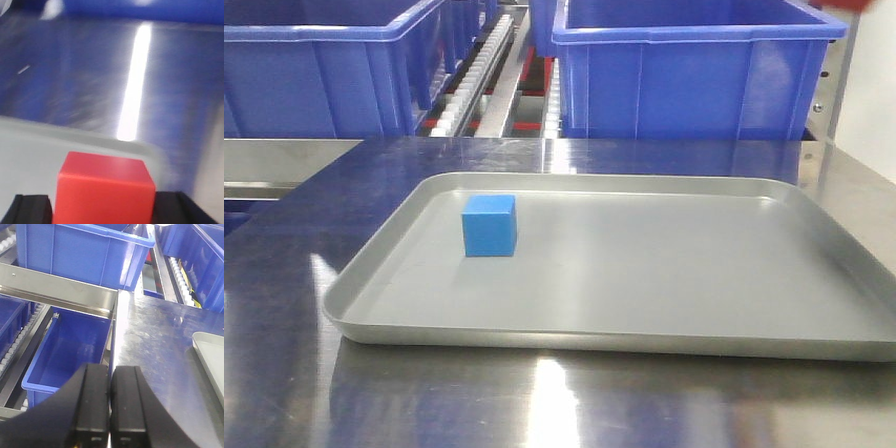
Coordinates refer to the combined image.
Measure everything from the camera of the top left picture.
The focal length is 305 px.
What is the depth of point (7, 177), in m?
0.346
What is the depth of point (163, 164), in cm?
33.4
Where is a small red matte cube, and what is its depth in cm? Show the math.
Location: (105, 200)
Endpoints: (54, 206), (150, 219)
Span in the image = sqrt((150 - 54)^2 + (219 - 206)^2) = 97 px
Physical span: about 3.1 cm
Depth = focal length * physical span / span in the image = 305 * 3.1 / 97 = 9.7 cm
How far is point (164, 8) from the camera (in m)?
0.437
